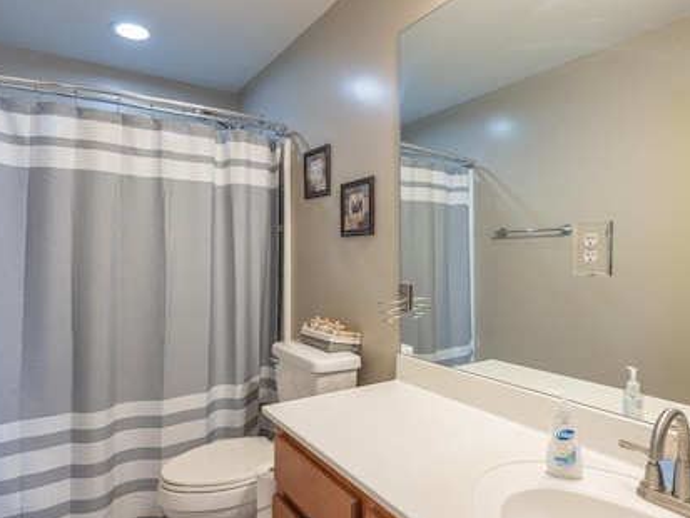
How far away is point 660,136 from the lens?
0.96 metres

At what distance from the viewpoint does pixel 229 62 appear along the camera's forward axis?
99.0 inches

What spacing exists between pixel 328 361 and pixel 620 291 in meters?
0.99

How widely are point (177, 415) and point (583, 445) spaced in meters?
1.67

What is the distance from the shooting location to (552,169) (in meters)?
1.17

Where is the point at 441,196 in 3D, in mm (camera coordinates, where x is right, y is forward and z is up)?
(342, 1502, 217)

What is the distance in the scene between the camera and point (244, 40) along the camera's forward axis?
2.26 metres

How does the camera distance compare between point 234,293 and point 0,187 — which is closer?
point 0,187

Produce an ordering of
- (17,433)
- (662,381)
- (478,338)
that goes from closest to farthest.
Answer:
(662,381) < (478,338) < (17,433)

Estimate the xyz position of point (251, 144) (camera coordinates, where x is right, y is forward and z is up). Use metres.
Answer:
(-0.47, 2.18, 0.57)

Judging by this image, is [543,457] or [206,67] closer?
[543,457]

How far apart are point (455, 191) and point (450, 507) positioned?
1.00 metres

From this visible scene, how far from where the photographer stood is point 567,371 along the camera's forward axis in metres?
1.12

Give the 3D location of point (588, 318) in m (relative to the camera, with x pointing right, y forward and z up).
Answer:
(0.63, 1.09, -0.15)

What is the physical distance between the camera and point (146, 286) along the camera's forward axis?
1937 mm

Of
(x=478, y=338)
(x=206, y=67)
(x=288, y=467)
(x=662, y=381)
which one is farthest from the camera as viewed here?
(x=206, y=67)

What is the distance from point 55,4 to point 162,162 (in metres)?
0.82

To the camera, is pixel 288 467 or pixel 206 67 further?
pixel 206 67

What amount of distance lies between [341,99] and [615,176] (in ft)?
3.89

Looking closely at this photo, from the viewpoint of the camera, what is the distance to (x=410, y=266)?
157 centimetres

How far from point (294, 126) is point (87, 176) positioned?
99cm

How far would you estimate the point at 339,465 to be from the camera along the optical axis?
0.93 metres

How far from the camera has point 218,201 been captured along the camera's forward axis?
2.10 m
